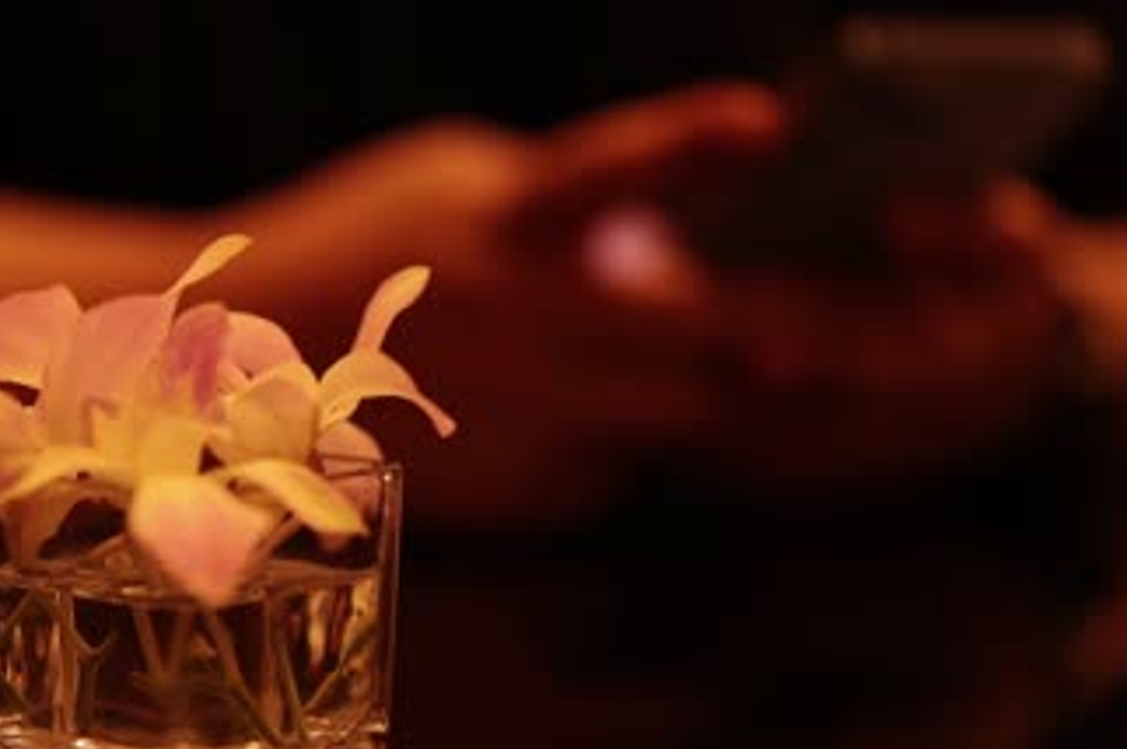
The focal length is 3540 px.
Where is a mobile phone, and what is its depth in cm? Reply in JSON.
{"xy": [908, 127], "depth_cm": 102.0}
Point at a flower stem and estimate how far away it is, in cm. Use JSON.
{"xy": [236, 677], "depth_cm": 54.3}
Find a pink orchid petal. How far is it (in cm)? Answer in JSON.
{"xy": [1, 488], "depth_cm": 53.7}
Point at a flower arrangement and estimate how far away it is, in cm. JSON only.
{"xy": [148, 425], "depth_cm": 53.7}
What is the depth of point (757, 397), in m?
1.15
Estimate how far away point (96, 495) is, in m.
0.54
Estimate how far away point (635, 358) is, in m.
1.11
